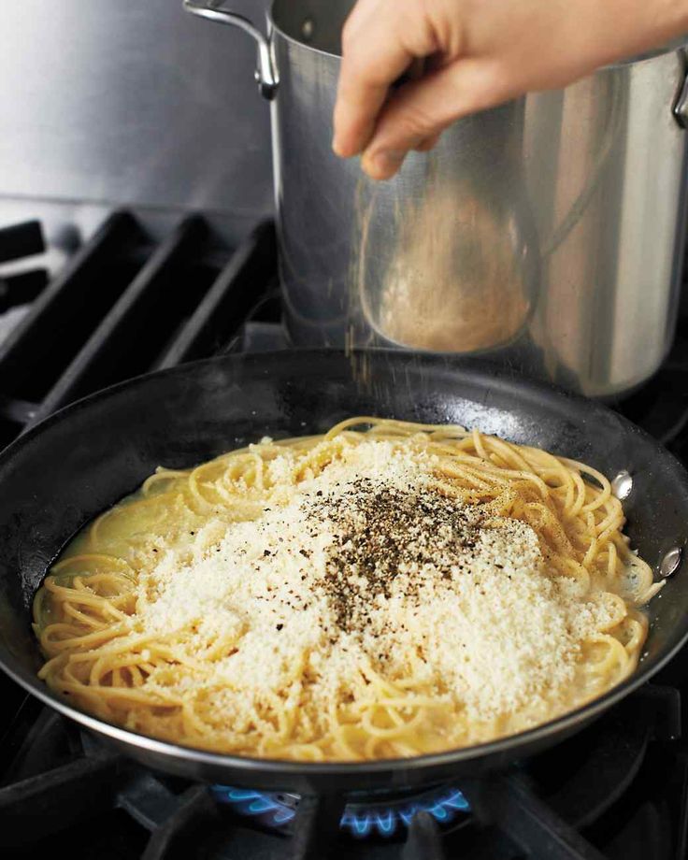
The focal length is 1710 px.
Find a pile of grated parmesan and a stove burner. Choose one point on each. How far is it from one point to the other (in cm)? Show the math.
Pile of grated parmesan: at (368, 594), depth ~ 67.8 cm
Stove burner: at (354, 813), depth ~ 62.9 cm
Offset in the image plane ~ 7.6 cm
Depth offset = 67.8 - 62.9 = 4.9 cm
Distance = sqrt(offset in the image plane**2 + depth offset**2) = sqrt(7.6**2 + 4.9**2) = 9.0 cm
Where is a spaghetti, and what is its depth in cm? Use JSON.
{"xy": [347, 595], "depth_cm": 67.6}
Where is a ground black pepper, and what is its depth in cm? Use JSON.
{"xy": [389, 541], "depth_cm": 69.9}
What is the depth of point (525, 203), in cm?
75.1
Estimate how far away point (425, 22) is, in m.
0.578
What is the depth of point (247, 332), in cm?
90.3
